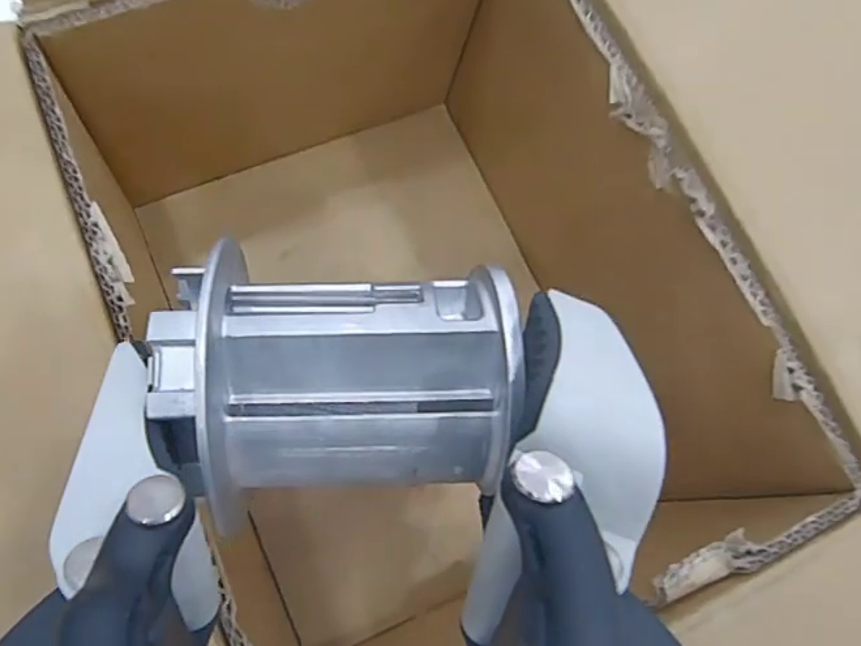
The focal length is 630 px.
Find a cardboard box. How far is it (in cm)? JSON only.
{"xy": [307, 22], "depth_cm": 30.9}
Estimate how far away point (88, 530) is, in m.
0.087
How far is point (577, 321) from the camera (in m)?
0.107
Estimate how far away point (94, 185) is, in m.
0.257
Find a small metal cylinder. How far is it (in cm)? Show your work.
Position in the image: (300, 385)
Edges: (149, 383), (522, 389)
Apparent size = sqrt((522 - 149)^2 + (389 - 383)^2) = 373 px
Actual size ≈ 6.1 cm
Depth = focal length * actual size / apparent size = 630 * 6.1 / 373 = 10.3 cm
